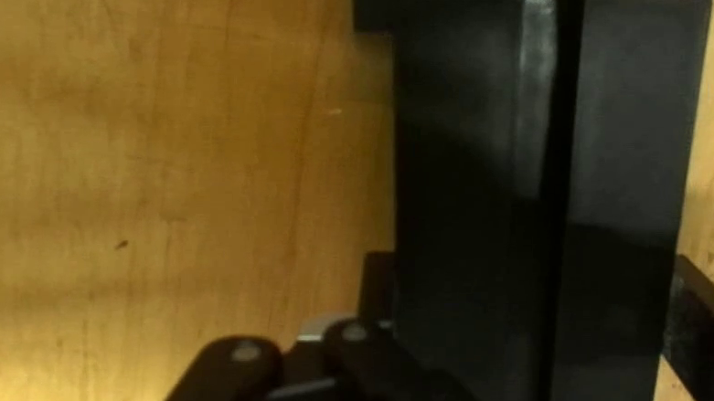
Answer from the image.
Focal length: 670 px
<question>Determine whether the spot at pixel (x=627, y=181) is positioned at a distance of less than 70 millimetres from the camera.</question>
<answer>Nope</answer>
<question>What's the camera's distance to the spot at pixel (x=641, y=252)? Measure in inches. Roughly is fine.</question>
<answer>5 inches</answer>
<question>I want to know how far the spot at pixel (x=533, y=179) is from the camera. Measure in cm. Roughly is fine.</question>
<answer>14 centimetres</answer>
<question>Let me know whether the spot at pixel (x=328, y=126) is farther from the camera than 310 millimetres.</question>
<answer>Nope</answer>
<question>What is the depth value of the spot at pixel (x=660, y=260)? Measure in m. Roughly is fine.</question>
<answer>0.14 metres</answer>
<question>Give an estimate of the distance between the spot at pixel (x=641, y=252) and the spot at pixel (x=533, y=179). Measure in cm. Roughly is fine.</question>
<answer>3 centimetres</answer>
